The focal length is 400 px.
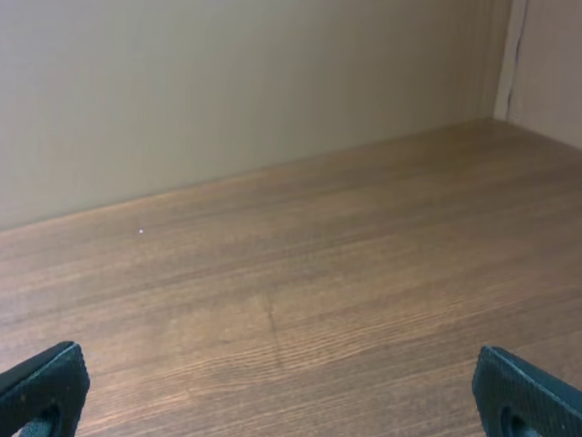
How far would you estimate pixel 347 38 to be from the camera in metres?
0.583

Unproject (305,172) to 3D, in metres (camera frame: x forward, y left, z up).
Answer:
(0.613, -0.022, 0.070)

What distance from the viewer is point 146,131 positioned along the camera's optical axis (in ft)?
1.870

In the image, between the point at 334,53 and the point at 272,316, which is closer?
the point at 272,316

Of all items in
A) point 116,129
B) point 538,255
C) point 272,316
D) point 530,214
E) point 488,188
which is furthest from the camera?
point 116,129

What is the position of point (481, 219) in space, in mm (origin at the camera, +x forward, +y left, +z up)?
(452, -212, -1)

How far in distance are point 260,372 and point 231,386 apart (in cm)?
2.4

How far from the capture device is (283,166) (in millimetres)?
641

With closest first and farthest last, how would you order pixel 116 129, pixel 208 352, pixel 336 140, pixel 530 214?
pixel 208 352 → pixel 530 214 → pixel 116 129 → pixel 336 140

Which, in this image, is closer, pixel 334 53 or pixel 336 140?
pixel 334 53

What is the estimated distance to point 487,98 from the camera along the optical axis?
69.7 centimetres

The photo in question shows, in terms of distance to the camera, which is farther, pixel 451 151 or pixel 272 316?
pixel 451 151

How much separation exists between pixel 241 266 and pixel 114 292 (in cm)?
13.7

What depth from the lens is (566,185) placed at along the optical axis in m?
0.494

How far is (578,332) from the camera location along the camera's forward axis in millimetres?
310

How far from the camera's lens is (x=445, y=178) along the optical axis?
0.543 meters

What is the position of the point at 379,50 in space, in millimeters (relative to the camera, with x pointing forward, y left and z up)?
(604, -133, 253)

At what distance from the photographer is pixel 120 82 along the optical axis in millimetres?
529

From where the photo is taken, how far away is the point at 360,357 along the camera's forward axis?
314 millimetres

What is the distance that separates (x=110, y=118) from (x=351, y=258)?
383mm

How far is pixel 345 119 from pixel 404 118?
0.106m

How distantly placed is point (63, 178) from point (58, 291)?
0.209 m

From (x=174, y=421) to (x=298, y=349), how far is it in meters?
0.106
